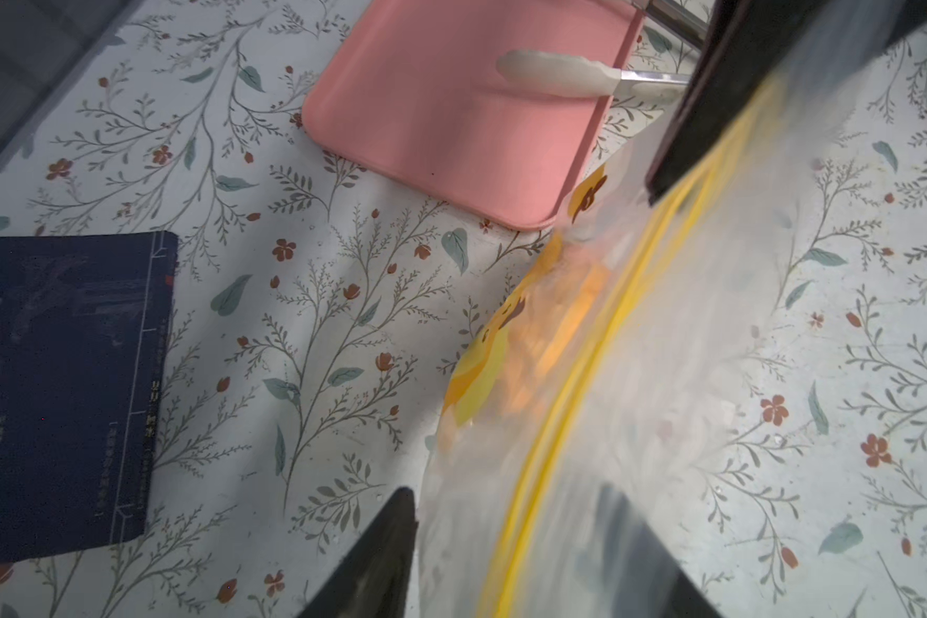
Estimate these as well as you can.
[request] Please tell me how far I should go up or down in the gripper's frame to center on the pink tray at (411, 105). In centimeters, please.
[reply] Moving 9.3 centimeters up aligns it.
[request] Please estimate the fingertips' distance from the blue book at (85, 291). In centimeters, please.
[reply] The blue book is 31.1 centimeters away.
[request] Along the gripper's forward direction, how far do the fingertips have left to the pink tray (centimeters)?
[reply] Something like 25.9 centimeters.
